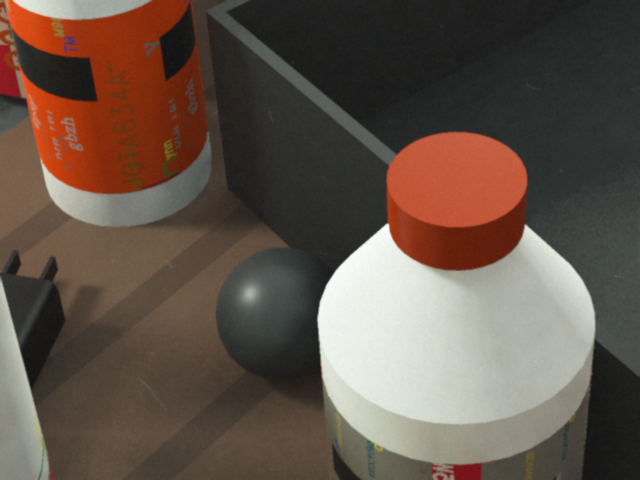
Question: How much distance separates the camera from the ball near 274,313 in cm? A rough figure will do. Tell me briefly.
Answer: Somewhere near 48 cm.

Question: Say which is more distant from the camera: pixel 610,187 or the bottle near 456,331. Answer in a sentence.
Answer: That would be pixel 610,187.

Question: Please tell me the depth of pixel 365,414 as seen from the camera. Measure in cm. A rough figure will do. Answer in a sentence.
Answer: Its depth is about 38 cm.

Question: For this image, is pixel 337,80 less than 100 cm away from the camera?
Answer: yes

Question: Which is closer: pixel 609,394, pixel 389,134? Answer in a sentence.
Answer: Pixel 609,394 is closer to the camera.

Question: Work out how far pixel 119,145 is from the camera's viewpoint. Measure in cm. A rough figure will do. Answer in a sentence.
Answer: I'd estimate 54 cm.

Question: Find the depth of pixel 342,6. Measure in cm. A rough figure will do. Tell me briefly.
Answer: Somewhere near 55 cm.

